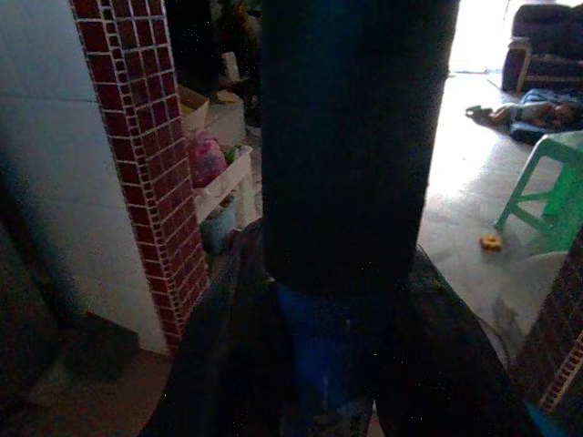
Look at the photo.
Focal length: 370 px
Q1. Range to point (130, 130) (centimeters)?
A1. 68.2 centimeters

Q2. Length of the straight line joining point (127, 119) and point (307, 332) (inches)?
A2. 27.8 inches

